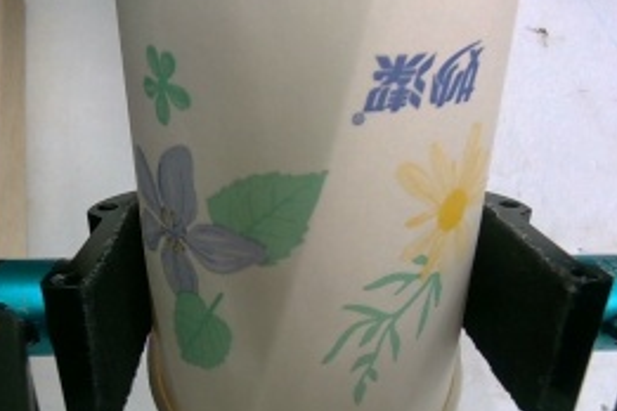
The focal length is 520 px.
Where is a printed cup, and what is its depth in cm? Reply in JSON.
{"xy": [315, 76], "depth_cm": 6.2}
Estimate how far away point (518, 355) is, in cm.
8.4
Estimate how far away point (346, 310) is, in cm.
7.7
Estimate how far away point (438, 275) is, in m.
0.08
